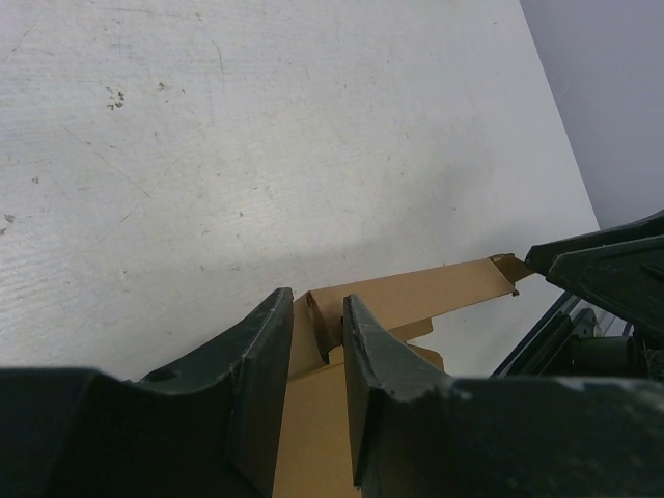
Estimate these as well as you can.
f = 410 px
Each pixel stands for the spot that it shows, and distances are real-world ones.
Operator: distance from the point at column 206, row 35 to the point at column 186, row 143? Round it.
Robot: 7 cm.
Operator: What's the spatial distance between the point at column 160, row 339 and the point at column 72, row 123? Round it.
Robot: 11 cm.
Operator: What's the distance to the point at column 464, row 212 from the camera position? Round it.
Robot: 38 cm.
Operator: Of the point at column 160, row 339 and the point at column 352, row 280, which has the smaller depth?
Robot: The point at column 160, row 339.
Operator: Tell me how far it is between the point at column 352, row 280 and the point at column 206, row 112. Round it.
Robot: 14 cm.
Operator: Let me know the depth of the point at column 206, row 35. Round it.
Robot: 24 cm.
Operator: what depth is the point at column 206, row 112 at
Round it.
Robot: 23 cm.
